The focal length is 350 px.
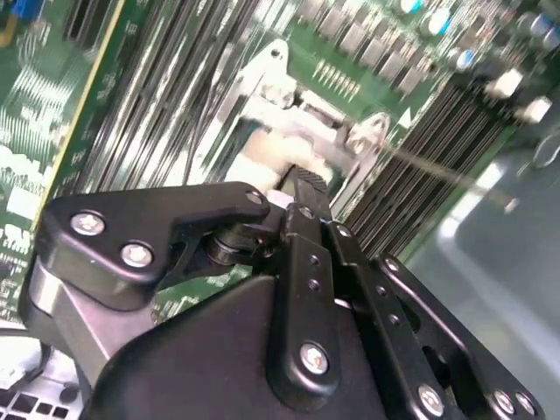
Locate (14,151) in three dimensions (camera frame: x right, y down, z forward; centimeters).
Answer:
(-11.7, -2.5, 15.1)

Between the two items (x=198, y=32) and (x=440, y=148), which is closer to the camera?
(x=198, y=32)

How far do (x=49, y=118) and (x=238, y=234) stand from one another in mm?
104

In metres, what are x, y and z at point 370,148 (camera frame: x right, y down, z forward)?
(0.044, -0.028, 0.165)

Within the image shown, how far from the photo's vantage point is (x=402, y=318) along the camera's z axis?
0.09 metres

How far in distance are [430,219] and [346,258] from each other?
0.10 metres

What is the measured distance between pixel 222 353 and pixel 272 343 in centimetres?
1.0

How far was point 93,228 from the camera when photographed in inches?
2.76

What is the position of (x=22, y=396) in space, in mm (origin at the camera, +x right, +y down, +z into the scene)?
(-163, 121, 218)

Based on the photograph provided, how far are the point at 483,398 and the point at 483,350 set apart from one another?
2.0 cm

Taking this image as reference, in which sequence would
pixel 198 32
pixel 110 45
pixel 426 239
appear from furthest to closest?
pixel 426 239 > pixel 198 32 > pixel 110 45

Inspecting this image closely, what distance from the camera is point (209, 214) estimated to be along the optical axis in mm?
97

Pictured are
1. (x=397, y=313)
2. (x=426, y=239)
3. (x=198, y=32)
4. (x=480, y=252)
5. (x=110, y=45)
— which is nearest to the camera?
(x=397, y=313)

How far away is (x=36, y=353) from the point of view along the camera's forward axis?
21.6 cm

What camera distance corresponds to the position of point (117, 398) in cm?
5.0

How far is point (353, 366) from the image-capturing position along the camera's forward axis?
3.02 inches

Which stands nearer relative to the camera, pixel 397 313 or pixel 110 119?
pixel 397 313

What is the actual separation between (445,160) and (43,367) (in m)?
0.27

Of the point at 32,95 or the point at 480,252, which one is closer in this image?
the point at 32,95

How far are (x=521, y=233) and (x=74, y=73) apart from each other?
7.95 inches

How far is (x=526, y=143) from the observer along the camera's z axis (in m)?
0.17

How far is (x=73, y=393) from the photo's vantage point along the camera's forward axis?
0.770ft

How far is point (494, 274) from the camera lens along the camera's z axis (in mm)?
152
